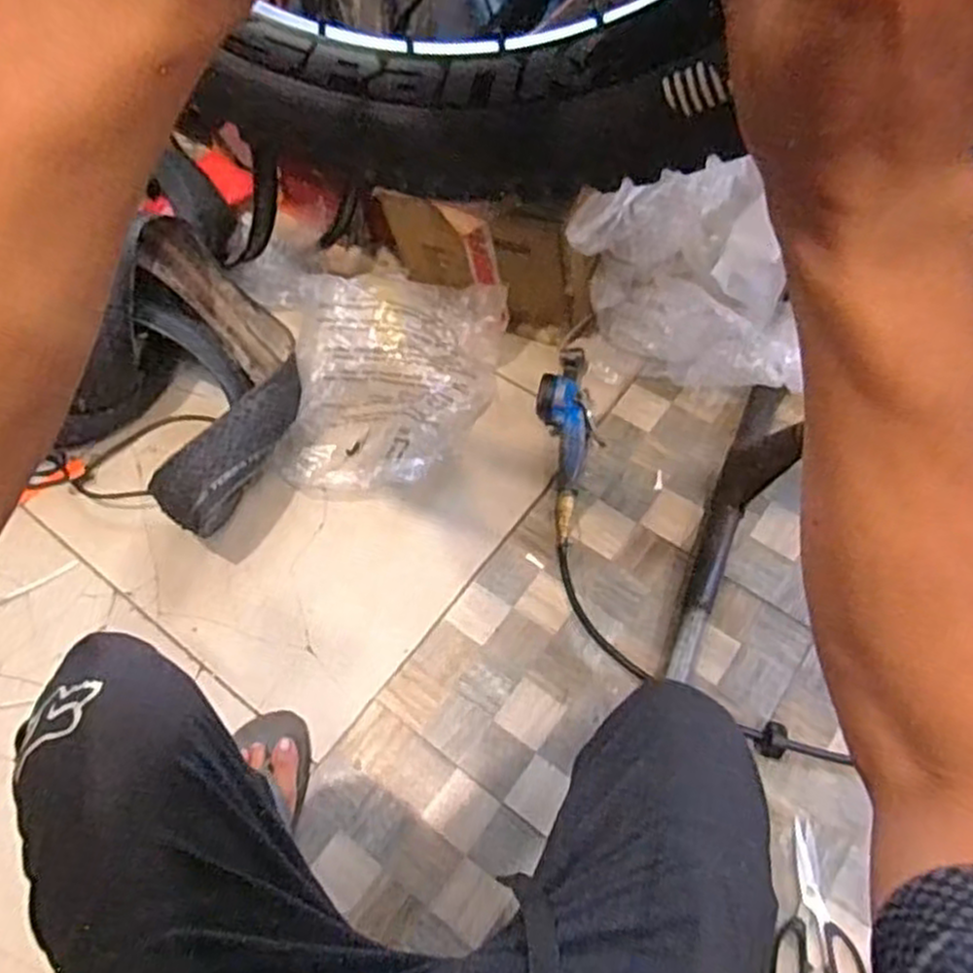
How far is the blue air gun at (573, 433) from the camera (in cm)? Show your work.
Edges: (540, 378), (568, 543)
Real size ≈ 24.0 cm
Size in the image = √((568 - 540)² + (543 - 378)²) = 167 px
Focal length ≈ 770 px
Depth = focal length · real size / size in the image = 770 · 24.0 / 167 = 110.7 cm
